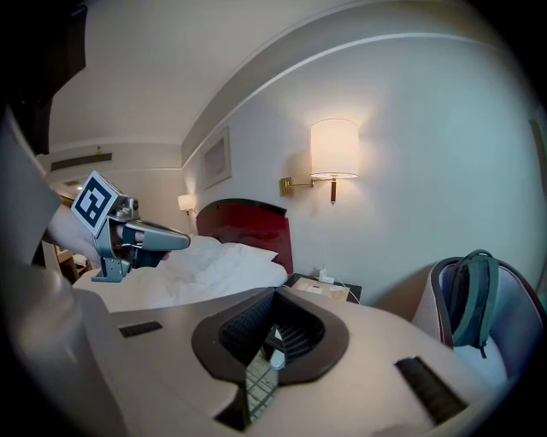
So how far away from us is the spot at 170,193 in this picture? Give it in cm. ~232.9 cm
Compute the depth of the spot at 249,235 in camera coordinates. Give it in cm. ~127.5 cm
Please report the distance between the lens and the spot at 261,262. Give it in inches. ~38.1 in
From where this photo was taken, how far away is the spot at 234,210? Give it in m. ~1.367 m
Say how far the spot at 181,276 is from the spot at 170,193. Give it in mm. ~2430 mm
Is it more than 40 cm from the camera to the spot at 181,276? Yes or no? Yes
